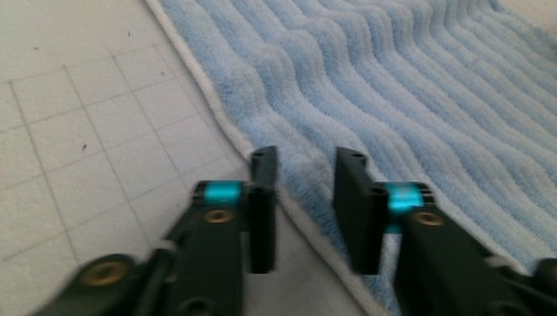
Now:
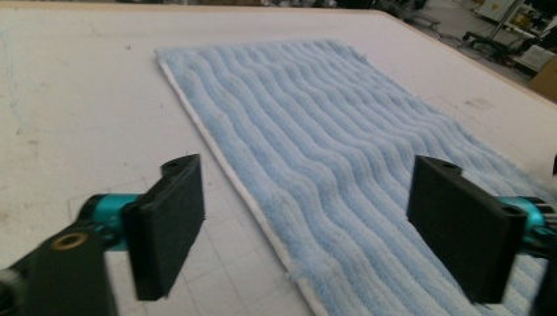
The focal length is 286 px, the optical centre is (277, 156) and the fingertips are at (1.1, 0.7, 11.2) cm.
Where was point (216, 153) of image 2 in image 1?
[162, 22]
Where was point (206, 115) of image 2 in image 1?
out of view
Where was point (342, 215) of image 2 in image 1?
[331, 101]
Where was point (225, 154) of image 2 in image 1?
[174, 22]
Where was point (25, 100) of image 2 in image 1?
out of view
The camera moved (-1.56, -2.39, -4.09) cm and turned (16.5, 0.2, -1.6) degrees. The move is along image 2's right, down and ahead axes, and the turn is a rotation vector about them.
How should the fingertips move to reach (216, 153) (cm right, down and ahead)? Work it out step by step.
In image 1: (162, 22)
Lens distortion: small
Corrected for the turn = (162, 22) rotated by (-16.5, -0.2, 1.6) degrees = (173, 110)
Parallax in x = 173 - 216 = -43 px
Pixels from centre = 173 - 277 = -104 px
Depth = (focal length * move right - pixels from centre * move ahead) / parallax = (286 * (-1.56) - (-104) * (-4.09)) / (-43) = (-446.16 - 425.36) / (-43) = -871.52 / (-43) = 20.3 cm
Right of the camera = (x - centre x) * depth / focal length = (216 - 277) * 20.3 / 286 = -4.3 cm
Down from the camera = (y - centre y) * depth / focal length = (153 - 156) * 20.3 / 286 = -0.2 cm
Offset = (right, down, depth) - fingertips = (-4.3, -0.2, 20.3) - (1.1, 0.7, 11.2) = (-5.4, -0.9, 9.1) cm
Would closing now pinch that exact spot? no
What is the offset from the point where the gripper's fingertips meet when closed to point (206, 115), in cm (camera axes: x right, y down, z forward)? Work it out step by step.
In image 1: out of view, so can't triangulate
Depth by eye ≈ 23.2 cm
Right of the camera = (x - centre x) * depth / focal length = (206 - 277) * 23.2 / 286 = -5.8 cm
Down from the camera = (y - centre y) * depth / focal length = (115 - 156) * 23.2 / 286 = -3.3 cm
Offset = (right, down, depth) - fingertips = (-5.8, -3.3, 23.2) - (1.1, 0.7, 11.2) = (-6.9, -4.0, 12.0) cm
Would closing now pinch that exact spot? no
